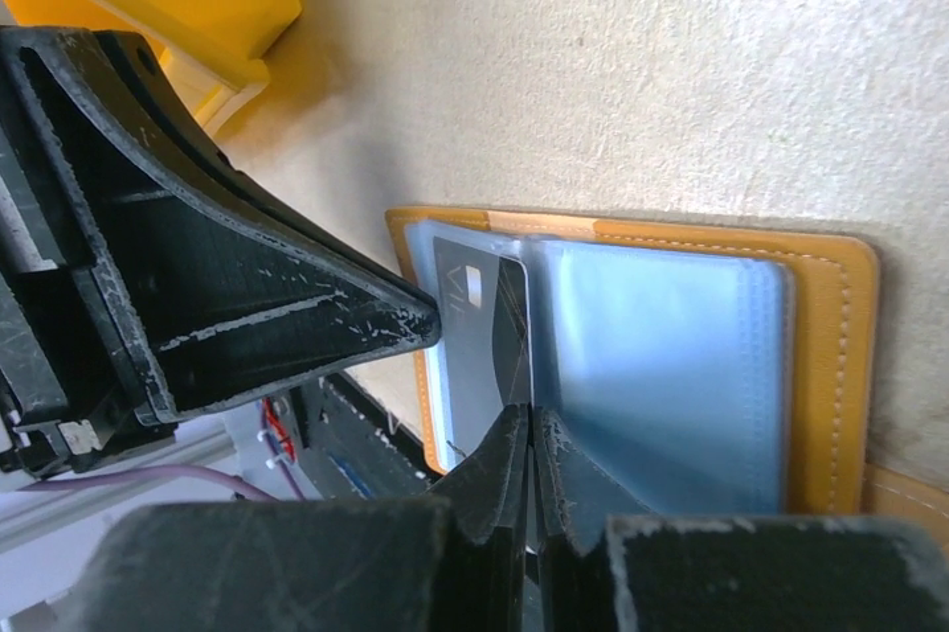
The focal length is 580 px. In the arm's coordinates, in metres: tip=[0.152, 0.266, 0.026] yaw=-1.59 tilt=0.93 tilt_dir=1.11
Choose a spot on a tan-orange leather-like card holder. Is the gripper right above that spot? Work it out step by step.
Tan-orange leather-like card holder: pixel (831, 261)
Spot straight below the gripper: (583, 399)
Offset right in the image ≈ 0.057 m
Offset up in the image ≈ 0.057 m
Image right, in the arm's axes = (cos(yaw), sin(yaw)) = (cos(-1.59), sin(-1.59)) = (-0.019, -1.000)
Image up, in the arm's axes = (-sin(yaw), cos(yaw)) = (1.000, -0.019)
Move = offset right · image right + offset up · image up = 0.057 · (-0.019, -1.000) + 0.057 · (1.000, -0.019) = (0.056, -0.058) m
Target = tip + move = (0.152, 0.266) + (0.056, -0.058) = (0.208, 0.208) m
Length of the move = √(0.056² + (-0.058)²) = 0.081 m
Lined up (within 0.02 m)? 0.081 ≥ 0.02, so no
